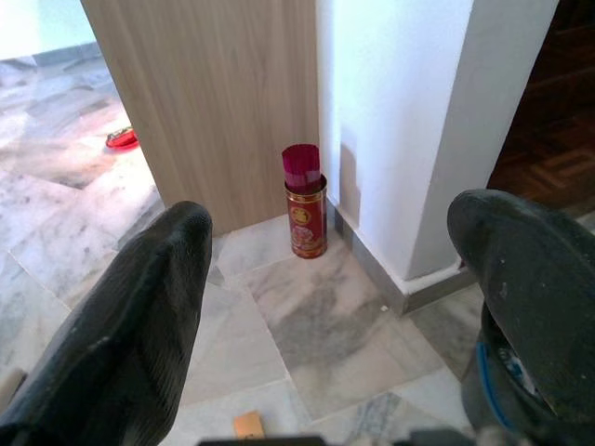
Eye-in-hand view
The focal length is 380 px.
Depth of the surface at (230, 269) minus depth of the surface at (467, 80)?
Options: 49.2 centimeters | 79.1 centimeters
49.2 centimeters

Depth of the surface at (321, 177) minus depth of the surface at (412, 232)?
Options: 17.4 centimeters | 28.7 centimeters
17.4 centimeters

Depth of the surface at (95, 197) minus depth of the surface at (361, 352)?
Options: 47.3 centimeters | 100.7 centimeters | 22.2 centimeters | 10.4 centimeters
47.3 centimeters

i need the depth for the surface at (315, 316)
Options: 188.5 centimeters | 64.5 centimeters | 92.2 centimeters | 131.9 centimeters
92.2 centimeters

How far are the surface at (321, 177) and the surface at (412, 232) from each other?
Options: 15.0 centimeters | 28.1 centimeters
28.1 centimeters

